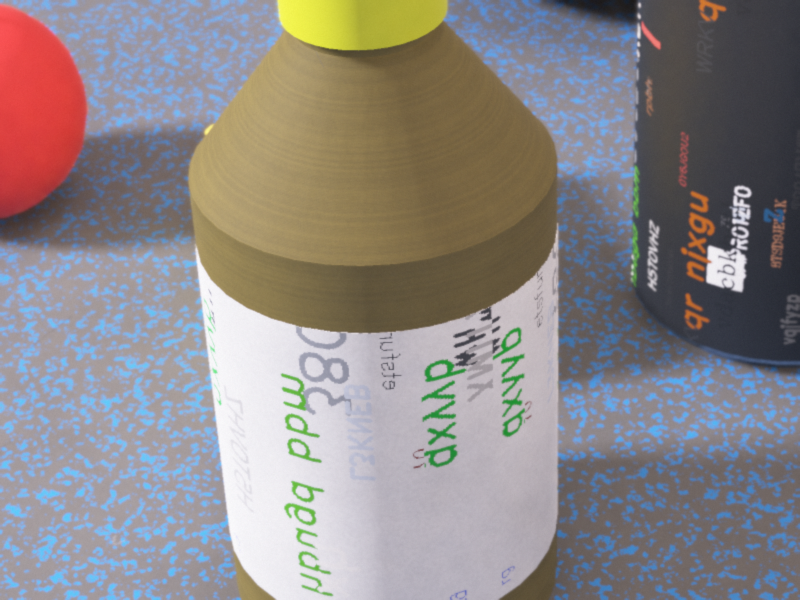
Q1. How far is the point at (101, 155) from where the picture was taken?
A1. 58.7 centimetres.

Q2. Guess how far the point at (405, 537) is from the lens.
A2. 39.2 centimetres.

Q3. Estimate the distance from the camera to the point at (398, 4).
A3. 34.9 centimetres.

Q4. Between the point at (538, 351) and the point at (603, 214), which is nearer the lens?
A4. The point at (538, 351).

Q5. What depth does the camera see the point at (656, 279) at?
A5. 49.6 centimetres.

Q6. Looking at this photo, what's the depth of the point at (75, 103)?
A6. 54.5 centimetres.

